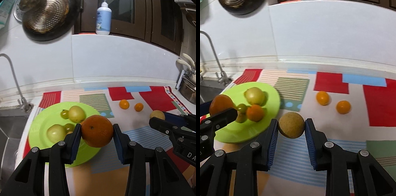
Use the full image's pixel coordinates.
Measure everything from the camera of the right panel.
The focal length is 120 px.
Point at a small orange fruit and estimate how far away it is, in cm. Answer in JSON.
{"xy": [255, 112], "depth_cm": 25.4}
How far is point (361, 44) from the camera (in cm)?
30.8
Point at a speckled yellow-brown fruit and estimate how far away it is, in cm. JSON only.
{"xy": [291, 124], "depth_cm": 10.9}
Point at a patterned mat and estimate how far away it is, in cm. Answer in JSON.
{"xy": [387, 103], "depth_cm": 25.4}
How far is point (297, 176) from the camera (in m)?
0.168
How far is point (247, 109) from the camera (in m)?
0.262
